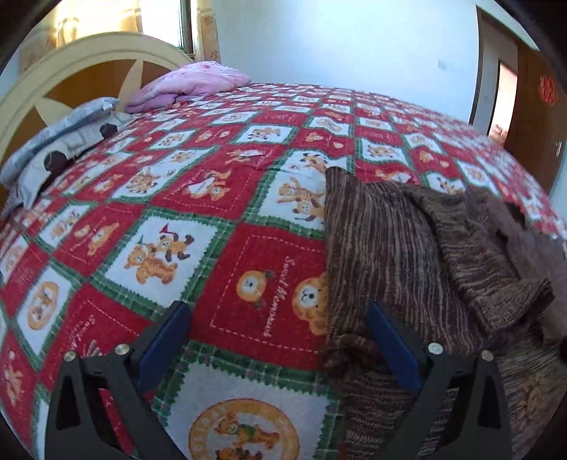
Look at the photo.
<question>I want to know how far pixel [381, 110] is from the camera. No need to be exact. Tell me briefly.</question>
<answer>From where the picture was taken, pixel [381, 110] is about 51 cm away.</answer>
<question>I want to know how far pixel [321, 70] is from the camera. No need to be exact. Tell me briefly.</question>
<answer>From where the picture was taken, pixel [321, 70] is about 144 cm away.</answer>
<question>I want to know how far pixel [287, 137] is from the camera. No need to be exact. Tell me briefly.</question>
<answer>From where the picture was taken, pixel [287, 137] is about 30 cm away.</answer>
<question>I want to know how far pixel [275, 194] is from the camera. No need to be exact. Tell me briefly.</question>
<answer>From where the picture was taken, pixel [275, 194] is about 19 cm away.</answer>
